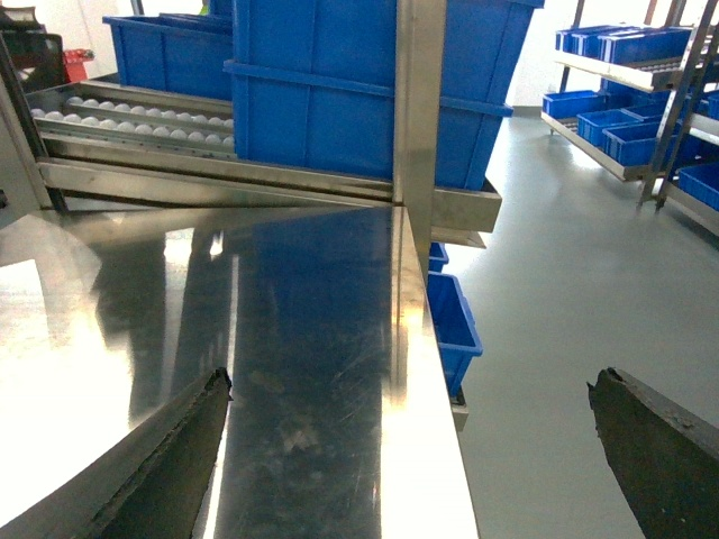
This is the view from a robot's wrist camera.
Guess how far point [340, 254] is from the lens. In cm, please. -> About 60.7 cm
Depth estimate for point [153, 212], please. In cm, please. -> About 72.5 cm
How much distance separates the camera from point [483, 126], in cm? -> About 76.6 cm
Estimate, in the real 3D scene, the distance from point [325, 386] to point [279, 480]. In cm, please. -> About 9.5 cm
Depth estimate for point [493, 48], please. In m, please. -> About 0.703 m
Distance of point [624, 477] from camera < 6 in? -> Yes
